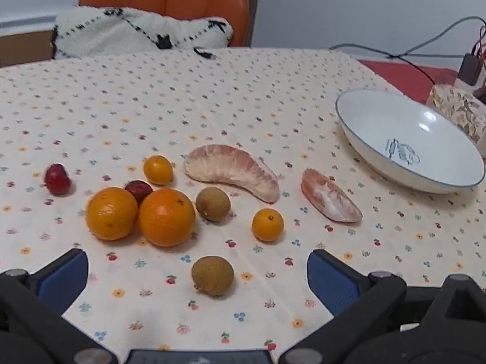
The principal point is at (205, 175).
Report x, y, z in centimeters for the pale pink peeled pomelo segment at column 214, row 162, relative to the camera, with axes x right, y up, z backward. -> (1.4, 0.6, -32.7)
